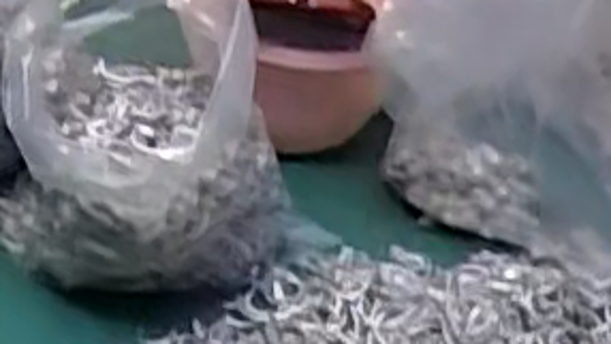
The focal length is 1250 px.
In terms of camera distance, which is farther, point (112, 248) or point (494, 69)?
point (494, 69)

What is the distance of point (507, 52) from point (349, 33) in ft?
0.304

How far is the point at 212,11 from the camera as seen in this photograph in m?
0.606

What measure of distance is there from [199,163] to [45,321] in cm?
11.7

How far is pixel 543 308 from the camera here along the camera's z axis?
0.624m

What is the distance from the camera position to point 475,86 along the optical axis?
749 mm

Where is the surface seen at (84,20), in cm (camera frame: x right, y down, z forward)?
(-11.3, -7.8, 63.2)

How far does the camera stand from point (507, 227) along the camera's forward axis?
0.698 m

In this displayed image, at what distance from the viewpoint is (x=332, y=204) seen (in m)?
0.723

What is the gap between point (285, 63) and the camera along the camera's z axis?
692 mm

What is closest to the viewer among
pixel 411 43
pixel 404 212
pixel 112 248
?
pixel 112 248

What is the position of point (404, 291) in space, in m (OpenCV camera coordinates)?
(0.049, 0.060, 0.625)

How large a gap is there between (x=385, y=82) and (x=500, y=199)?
0.100 meters

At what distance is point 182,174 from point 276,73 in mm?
150

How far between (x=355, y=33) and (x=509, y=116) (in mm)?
159

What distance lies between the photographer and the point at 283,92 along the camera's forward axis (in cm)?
71.4

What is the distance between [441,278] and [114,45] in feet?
0.705

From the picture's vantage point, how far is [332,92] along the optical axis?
2.302ft

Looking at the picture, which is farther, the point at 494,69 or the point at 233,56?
the point at 494,69

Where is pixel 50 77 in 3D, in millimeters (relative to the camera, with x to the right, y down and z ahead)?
(-126, -47, 611)

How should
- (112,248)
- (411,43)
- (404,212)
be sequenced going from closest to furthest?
(112,248)
(411,43)
(404,212)

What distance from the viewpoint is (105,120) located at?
602mm

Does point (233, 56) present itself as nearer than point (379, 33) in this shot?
Yes
